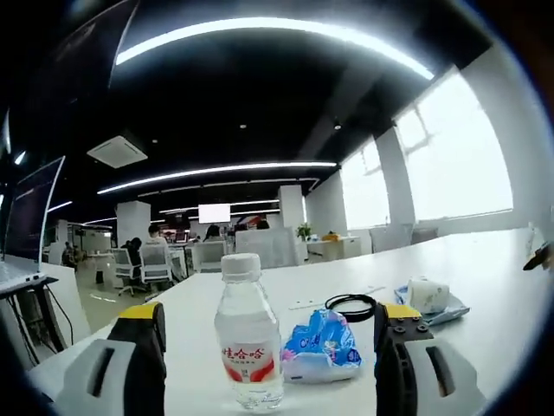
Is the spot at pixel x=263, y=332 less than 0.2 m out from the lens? yes
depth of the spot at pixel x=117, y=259 The range from the camera to the spot at pixel x=117, y=259 is 249.4 cm.
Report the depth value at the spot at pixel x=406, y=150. In camera coordinates, the spot at pixel x=406, y=150 has a depth of 228.0 cm.
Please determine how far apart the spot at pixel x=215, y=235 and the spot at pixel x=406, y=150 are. Measured in 3D, the distance from the spot at pixel x=215, y=235 to the spot at pixel x=406, y=150 is 348.1 cm.
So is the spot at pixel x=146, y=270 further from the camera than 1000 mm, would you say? yes
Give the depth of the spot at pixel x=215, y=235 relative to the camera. The spot at pixel x=215, y=235 appears at a camera distance of 282.4 cm.
